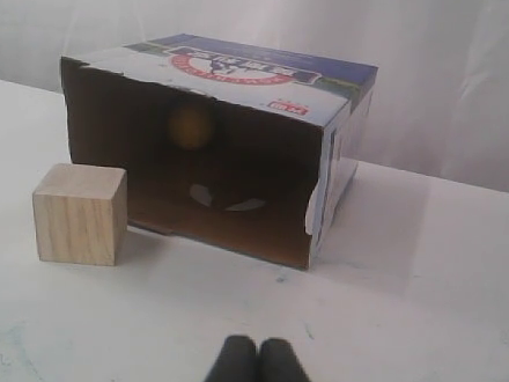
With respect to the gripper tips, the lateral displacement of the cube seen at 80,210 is 132 mm to the left.
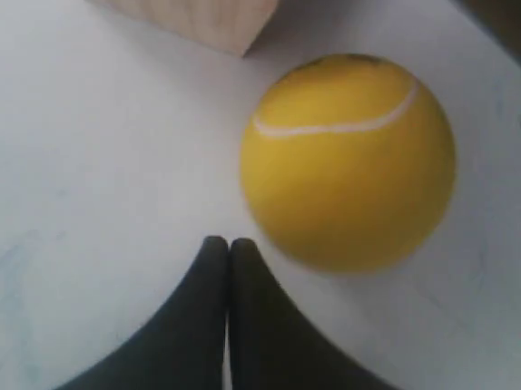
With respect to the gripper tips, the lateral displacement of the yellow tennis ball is 30 mm to the right.
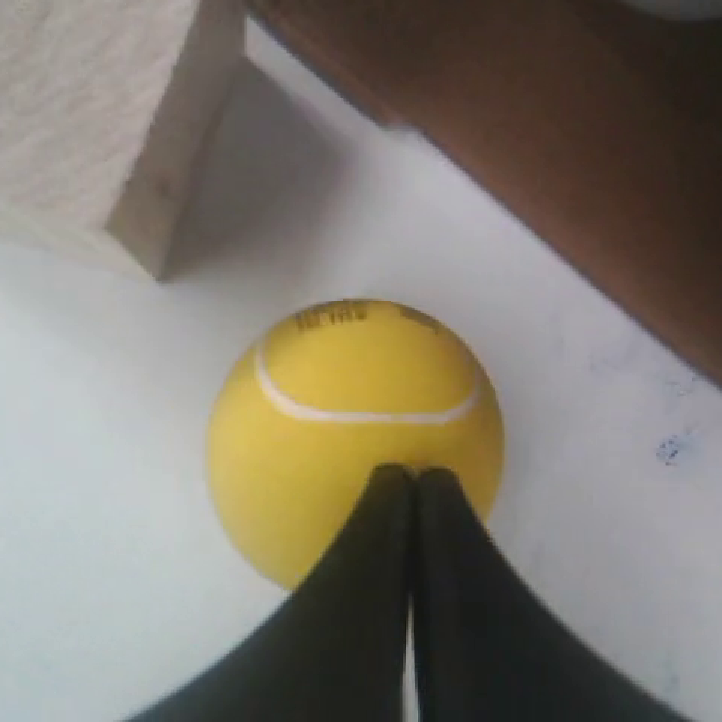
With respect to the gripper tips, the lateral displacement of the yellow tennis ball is 9 mm to the left.
